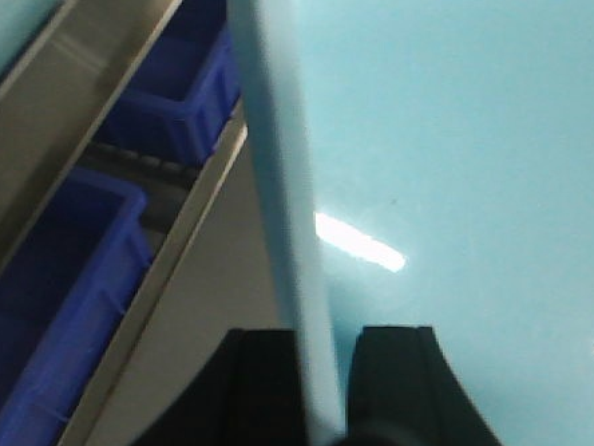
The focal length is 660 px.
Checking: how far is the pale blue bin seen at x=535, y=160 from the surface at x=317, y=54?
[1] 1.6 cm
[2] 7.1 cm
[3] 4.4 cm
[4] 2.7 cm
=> 2
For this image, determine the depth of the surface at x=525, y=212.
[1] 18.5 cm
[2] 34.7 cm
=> 1
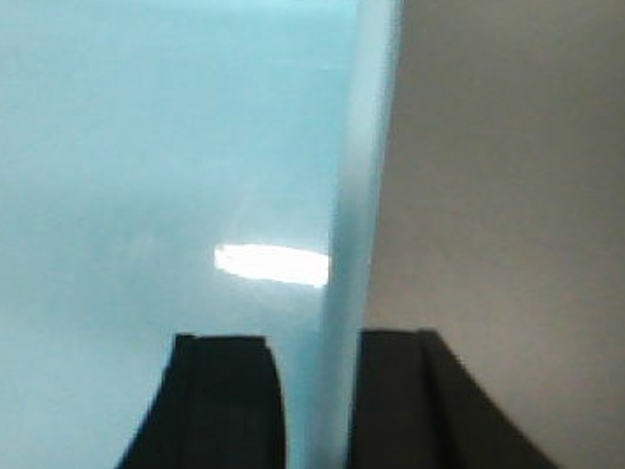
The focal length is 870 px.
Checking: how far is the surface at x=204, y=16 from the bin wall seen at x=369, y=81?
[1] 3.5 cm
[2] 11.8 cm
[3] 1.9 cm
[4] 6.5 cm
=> 2
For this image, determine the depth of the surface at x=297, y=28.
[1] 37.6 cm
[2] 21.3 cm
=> 2
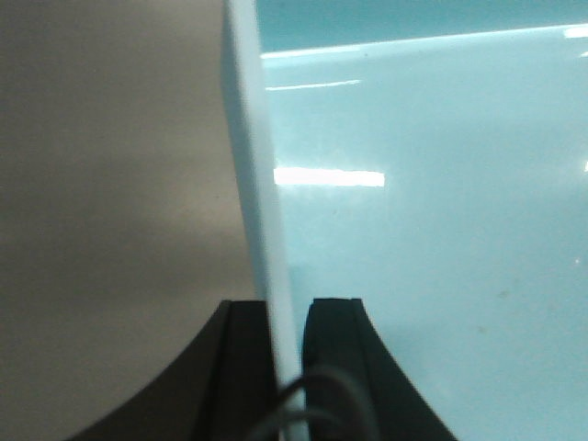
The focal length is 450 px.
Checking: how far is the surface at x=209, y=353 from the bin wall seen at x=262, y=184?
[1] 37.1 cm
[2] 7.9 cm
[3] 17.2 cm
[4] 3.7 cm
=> 4
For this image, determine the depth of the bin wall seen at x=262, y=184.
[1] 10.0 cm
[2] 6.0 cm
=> 1
